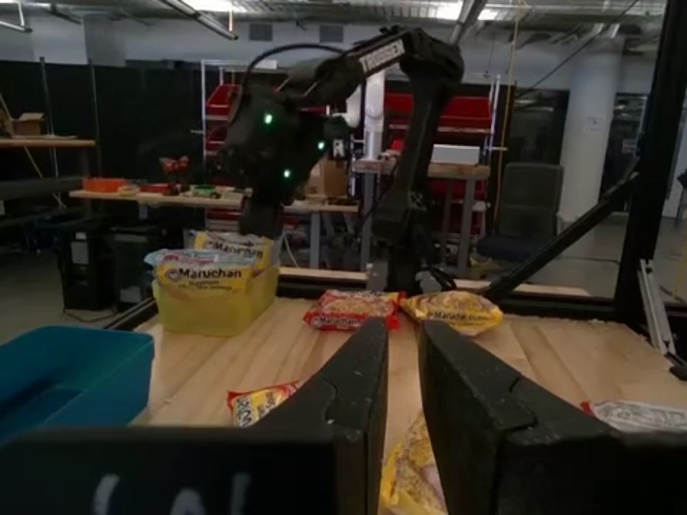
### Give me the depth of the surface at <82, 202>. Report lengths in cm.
363.6 centimeters

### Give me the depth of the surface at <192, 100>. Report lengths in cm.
432.3 centimeters

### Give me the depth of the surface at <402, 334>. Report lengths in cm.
65.2 centimeters

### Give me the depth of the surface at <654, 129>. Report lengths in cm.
66.0 centimeters

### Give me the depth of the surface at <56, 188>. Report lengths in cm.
361.0 centimeters

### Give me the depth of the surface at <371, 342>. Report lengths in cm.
8.9 centimeters

